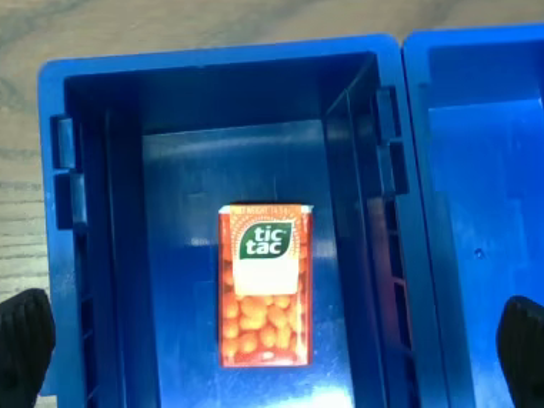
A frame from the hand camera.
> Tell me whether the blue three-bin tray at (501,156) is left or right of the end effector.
right
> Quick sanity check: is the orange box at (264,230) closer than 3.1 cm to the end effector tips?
nope
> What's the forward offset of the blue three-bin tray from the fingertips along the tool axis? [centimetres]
12.1 cm
